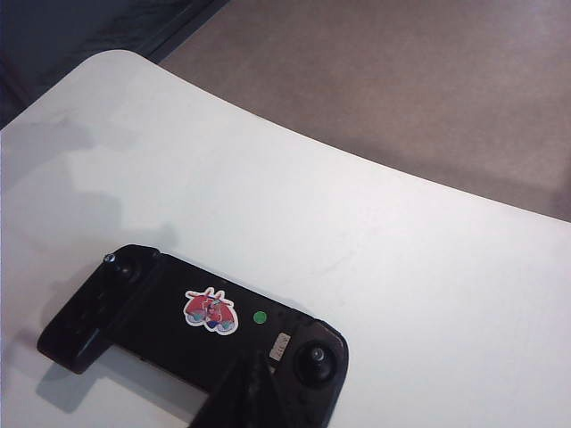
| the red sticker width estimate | 3.0cm |
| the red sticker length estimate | 4.3cm |
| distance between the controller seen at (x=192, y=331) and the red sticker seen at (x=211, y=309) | 2.1cm |
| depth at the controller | 30.5cm |
